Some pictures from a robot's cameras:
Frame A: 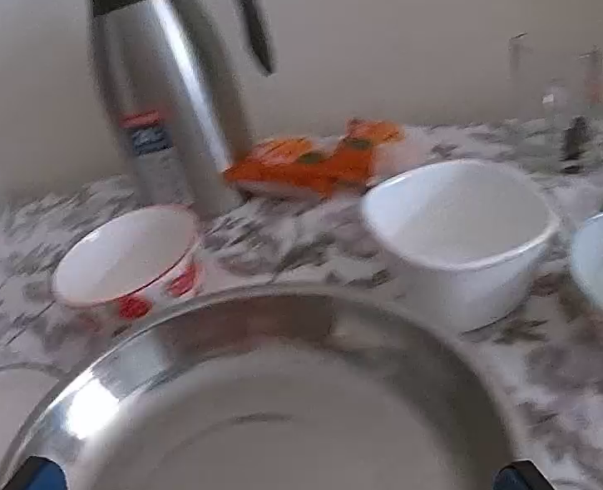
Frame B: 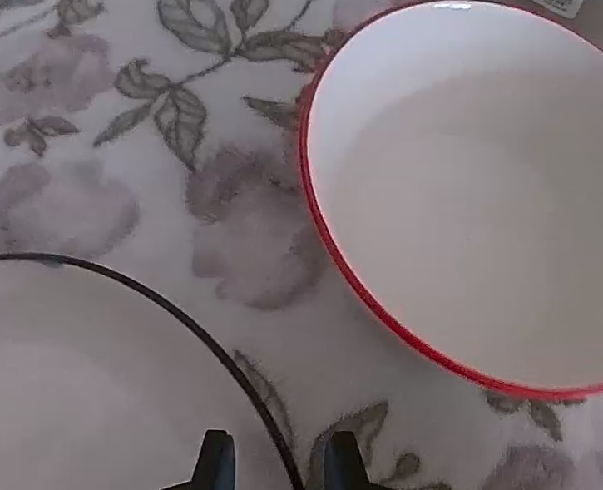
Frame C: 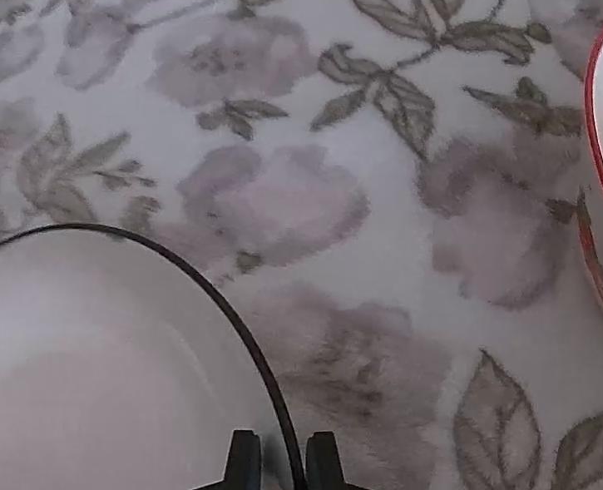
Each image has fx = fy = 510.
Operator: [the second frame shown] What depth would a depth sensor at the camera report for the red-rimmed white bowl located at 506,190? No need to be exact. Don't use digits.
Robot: one hundred seventy-six millimetres
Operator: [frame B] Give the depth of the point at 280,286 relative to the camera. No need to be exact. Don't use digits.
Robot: one hundred sixty-two millimetres
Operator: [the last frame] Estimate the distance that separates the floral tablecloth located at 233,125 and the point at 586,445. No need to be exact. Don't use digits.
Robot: one hundred sixty-five millimetres
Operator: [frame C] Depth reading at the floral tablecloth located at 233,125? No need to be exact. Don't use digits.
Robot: one hundred ninety-two millimetres
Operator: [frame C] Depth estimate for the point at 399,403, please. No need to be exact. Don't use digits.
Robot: one hundred forty-two millimetres
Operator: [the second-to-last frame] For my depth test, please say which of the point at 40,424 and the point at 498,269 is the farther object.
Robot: the point at 498,269
